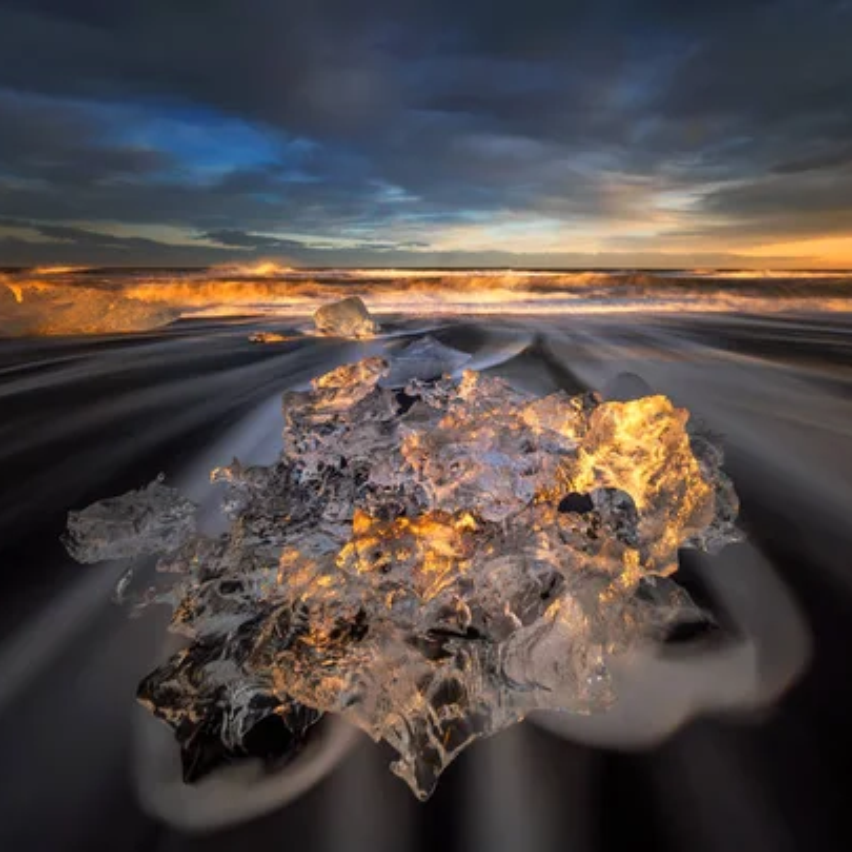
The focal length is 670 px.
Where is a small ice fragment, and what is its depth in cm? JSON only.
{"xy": [131, 524], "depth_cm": 95.4}
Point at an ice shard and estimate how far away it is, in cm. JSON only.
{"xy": [421, 564], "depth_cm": 68.7}
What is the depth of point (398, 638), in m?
0.647
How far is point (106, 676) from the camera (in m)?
0.704
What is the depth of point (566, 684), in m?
0.649
